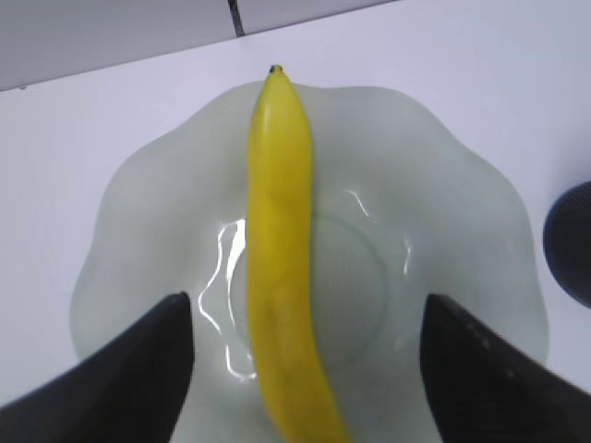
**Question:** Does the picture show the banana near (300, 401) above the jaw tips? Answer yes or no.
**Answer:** no

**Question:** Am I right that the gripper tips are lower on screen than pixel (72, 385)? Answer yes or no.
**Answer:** no

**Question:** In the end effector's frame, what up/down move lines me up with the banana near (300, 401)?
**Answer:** 83 millimetres down

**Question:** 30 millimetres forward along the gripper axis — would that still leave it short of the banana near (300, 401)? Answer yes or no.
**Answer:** yes

